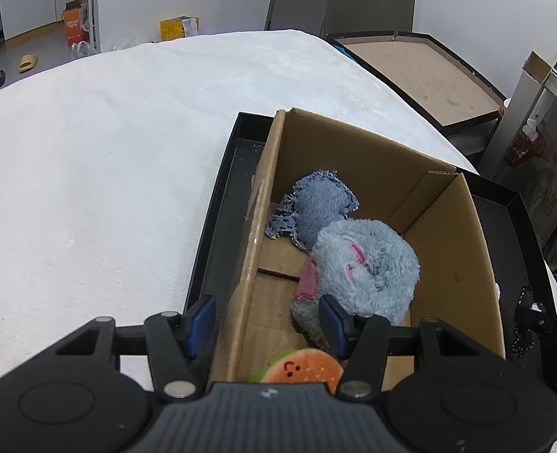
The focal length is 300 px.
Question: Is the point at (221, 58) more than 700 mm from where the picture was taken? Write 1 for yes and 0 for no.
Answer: 0

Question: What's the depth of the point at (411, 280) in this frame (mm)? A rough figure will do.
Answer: About 167 mm

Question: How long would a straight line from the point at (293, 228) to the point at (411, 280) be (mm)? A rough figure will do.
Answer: About 97 mm

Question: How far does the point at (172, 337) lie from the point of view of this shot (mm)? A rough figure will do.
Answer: About 82 mm

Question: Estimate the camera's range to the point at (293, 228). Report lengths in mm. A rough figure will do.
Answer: About 227 mm

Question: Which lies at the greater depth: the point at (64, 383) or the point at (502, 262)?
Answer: The point at (502, 262)

